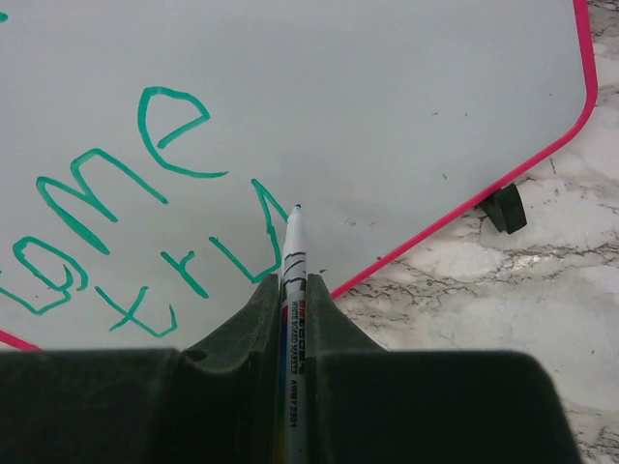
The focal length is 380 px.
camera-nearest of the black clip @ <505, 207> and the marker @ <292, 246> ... The marker.
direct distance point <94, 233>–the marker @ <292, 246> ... 10.6cm.
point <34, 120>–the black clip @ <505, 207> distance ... 23.9cm.
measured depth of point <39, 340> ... 21.6cm.
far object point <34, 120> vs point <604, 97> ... Point <604, 97>.
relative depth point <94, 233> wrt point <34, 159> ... 2.6cm.
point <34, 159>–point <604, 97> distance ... 32.3cm.
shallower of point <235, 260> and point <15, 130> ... Point <15, 130>.
